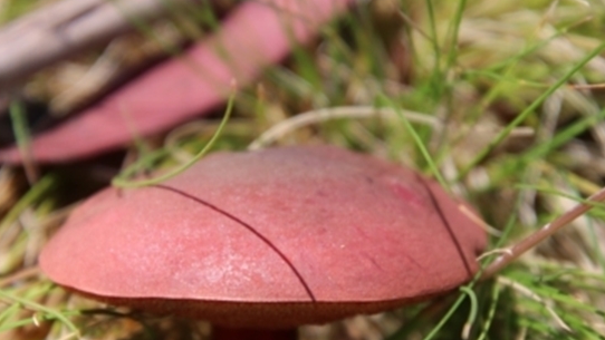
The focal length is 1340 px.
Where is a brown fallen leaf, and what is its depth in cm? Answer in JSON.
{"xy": [241, 32], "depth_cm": 25.1}
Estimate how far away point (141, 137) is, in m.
0.237
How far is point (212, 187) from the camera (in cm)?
17.9
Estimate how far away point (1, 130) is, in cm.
24.2
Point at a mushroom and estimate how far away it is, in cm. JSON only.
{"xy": [267, 277], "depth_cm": 16.5}
